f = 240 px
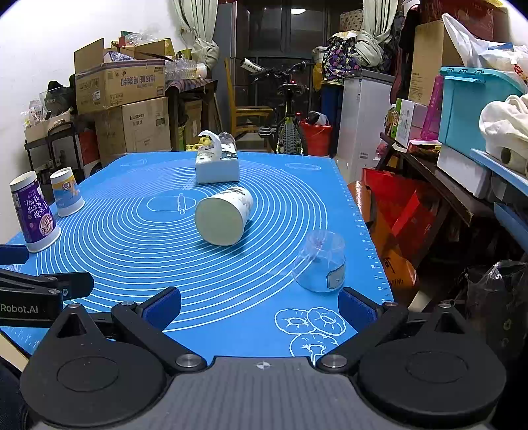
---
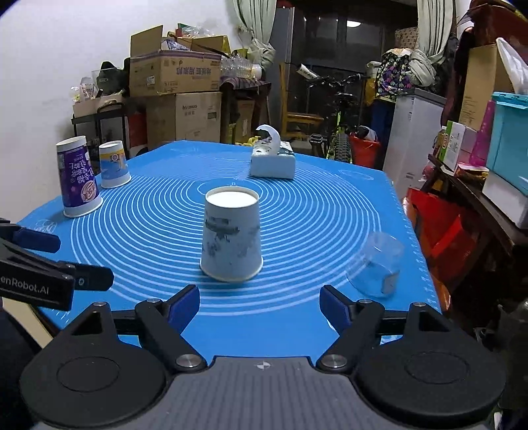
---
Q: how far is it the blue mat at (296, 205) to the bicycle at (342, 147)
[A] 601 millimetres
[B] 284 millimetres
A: [A]
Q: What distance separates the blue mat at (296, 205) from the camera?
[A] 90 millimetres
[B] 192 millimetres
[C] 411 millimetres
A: [C]
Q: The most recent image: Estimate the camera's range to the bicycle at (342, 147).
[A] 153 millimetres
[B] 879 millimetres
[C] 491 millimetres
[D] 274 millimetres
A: [B]
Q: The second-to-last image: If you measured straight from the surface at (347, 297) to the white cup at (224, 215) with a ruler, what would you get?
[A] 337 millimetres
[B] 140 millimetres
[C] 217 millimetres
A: [C]
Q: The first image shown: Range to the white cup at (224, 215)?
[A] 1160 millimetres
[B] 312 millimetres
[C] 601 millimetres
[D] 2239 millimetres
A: [B]
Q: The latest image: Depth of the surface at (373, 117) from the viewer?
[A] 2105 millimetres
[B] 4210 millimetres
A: [A]
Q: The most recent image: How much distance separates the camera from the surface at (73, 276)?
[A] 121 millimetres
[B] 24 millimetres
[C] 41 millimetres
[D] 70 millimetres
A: [A]
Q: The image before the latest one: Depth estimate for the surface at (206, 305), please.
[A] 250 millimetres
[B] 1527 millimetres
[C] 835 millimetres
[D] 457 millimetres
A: [A]
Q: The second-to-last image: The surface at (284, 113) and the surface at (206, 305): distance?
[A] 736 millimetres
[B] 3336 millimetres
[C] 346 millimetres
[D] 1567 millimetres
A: [D]
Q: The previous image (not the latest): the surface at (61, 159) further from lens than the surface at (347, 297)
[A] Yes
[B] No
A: [A]
